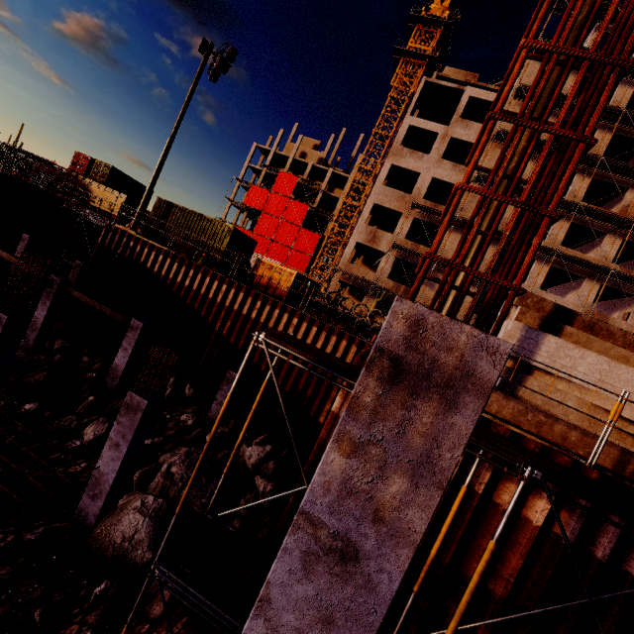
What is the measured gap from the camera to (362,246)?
33438 millimetres

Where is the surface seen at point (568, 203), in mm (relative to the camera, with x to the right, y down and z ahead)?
(20238, -9141, 25547)

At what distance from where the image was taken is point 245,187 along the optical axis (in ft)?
200

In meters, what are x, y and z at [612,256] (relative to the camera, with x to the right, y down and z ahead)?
(24.06, -4.96, 25.80)

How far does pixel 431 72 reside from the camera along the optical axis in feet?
137

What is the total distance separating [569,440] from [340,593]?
7.04 metres

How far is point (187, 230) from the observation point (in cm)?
1781

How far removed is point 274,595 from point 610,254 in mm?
34801

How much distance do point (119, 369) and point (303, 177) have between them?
170 feet

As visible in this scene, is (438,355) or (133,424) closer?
(438,355)

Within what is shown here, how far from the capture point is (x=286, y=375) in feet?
48.3

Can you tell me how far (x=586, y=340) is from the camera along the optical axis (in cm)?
866

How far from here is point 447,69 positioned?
37.3 metres

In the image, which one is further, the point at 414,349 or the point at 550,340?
the point at 550,340

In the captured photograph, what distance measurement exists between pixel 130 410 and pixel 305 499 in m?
7.62

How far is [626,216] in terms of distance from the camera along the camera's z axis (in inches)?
1006

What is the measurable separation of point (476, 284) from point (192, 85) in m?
25.4

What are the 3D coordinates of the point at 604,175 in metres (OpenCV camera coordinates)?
(23.84, -11.70, 26.27)

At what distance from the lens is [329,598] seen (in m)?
1.64

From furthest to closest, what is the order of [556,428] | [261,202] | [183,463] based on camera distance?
1. [261,202]
2. [183,463]
3. [556,428]

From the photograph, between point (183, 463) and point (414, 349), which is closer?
point (414, 349)

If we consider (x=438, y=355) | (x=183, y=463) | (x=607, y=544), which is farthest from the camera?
(x=183, y=463)

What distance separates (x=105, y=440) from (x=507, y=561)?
38.9 feet
